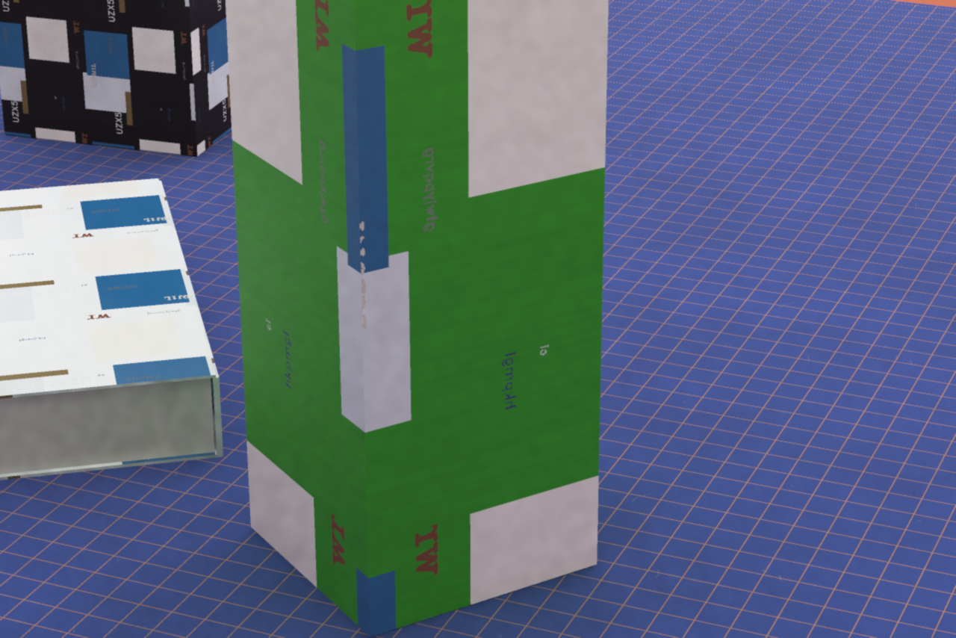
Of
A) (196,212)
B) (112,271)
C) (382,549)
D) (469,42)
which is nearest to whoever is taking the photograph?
(469,42)

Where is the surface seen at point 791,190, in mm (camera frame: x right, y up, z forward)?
(130, 53, 966)

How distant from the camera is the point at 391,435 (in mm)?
626

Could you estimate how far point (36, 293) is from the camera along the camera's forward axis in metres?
0.796

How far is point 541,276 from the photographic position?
634mm

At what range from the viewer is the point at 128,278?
80.8 cm

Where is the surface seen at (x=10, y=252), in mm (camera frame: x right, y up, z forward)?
(-167, 24, 830)

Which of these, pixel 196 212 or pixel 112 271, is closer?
pixel 112 271

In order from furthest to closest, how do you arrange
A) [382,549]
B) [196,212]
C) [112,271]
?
[196,212] → [112,271] → [382,549]

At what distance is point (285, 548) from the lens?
685 mm

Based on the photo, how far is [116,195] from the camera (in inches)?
34.70

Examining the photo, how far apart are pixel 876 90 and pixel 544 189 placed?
497 mm

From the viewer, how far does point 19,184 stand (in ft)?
3.198

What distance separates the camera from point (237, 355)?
819mm

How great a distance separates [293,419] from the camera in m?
0.659

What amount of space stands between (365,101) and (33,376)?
20.1 cm

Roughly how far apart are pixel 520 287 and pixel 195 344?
0.537 feet

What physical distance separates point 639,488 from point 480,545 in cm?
8.7

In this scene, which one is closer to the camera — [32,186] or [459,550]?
[459,550]

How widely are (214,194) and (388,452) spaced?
358 millimetres

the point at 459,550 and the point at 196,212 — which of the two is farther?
the point at 196,212

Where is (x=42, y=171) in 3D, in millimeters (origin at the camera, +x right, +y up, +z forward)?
(-185, 63, 990)

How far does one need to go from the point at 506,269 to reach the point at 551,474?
68mm
